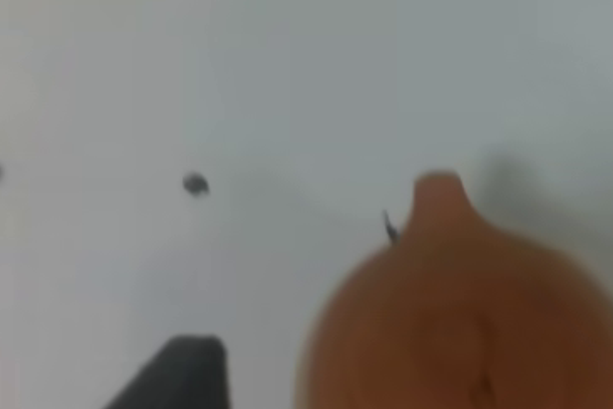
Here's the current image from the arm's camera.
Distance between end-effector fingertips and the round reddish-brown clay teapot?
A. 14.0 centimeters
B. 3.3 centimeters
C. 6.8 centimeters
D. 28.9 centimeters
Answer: A.
